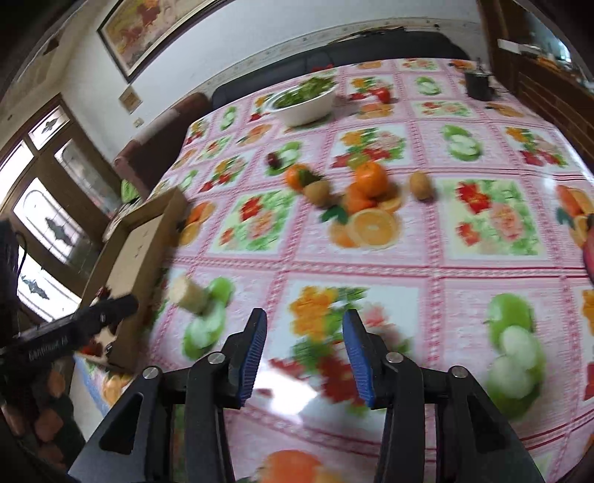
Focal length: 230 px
direct distance pixel <303, 358>–pixel <120, 145> (inches): 137.0
pixel <282, 120> distance to camera (inches): 14.3
camera-nearest of pixel <274, 308> and pixel <303, 358>: pixel <303, 358>
